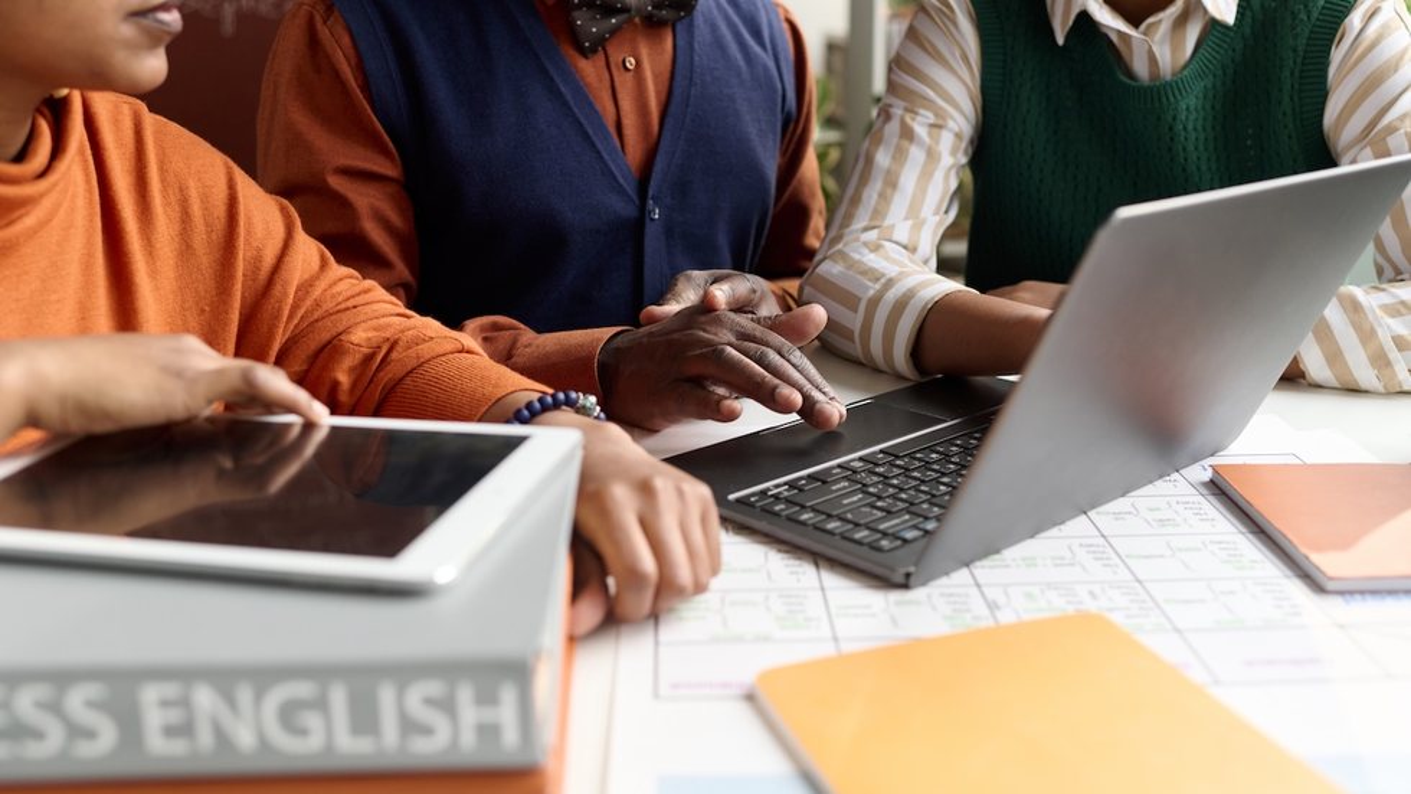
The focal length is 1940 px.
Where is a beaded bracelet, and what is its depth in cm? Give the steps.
Location: (559, 402)
Opposite edges: (506, 420), (596, 404)
Size in the image = √((596 - 506)² + (420 - 404)²) = 91 px
Physical size ≈ 6.6 cm
Depth = focal length × physical size / size in the image = 1940 × 6.6 / 91 = 140.7 cm
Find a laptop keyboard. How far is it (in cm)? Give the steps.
Location: (874, 493)
Opposite edges: (736, 502), (963, 476)
Size in the image = √((963 - 736)² + (502 - 476)²) = 228 px
Physical size ≈ 15.7 cm
Depth = focal length × physical size / size in the image = 1940 × 15.7 / 228 = 133.6 cm
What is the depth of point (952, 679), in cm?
111.7
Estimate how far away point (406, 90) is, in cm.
185.9
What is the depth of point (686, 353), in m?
1.527
